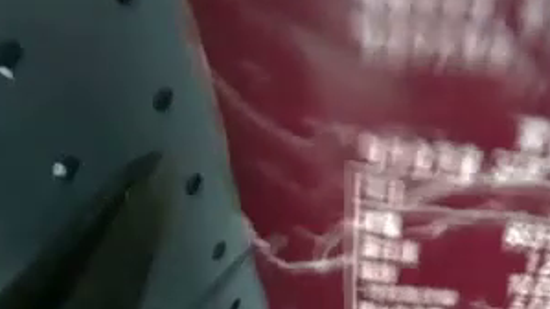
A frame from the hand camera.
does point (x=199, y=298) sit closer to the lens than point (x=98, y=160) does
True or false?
false
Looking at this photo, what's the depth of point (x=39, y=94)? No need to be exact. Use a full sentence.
The distance between the lens and point (x=39, y=94) is 11 centimetres.
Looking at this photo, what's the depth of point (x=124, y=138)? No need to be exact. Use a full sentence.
The z-distance from the camera to point (x=124, y=138) is 12 centimetres.
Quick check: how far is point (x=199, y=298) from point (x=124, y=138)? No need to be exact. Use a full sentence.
Point (x=199, y=298) and point (x=124, y=138) are 5 centimetres apart.
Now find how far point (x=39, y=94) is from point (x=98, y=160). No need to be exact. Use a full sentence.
The actual distance between point (x=98, y=160) and point (x=39, y=94) is close to 2 centimetres.
